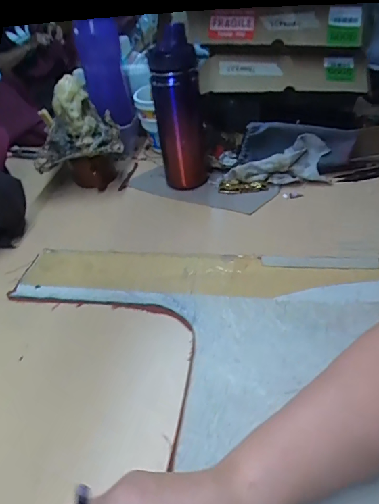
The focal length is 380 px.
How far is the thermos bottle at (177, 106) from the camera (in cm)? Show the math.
Edge pixels: (169, 24), (188, 189)
True size ≈ 26.1 cm
Size in the image = √((188 - 169)² + (189 - 24)²) = 166 px
Depth = focal length × true size / size in the image = 380 × 26.1 / 166 = 59.7 cm
